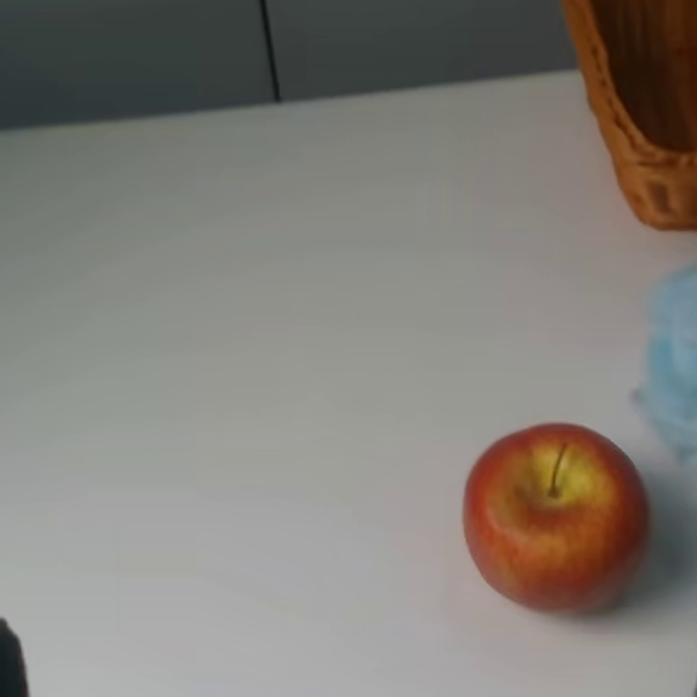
**Would the apple be in the half of this photo touching the neighbouring image if the neighbour went on the left?**
no

**After a left-right mirror of this image, would the apple sit in the left or right half?**
left

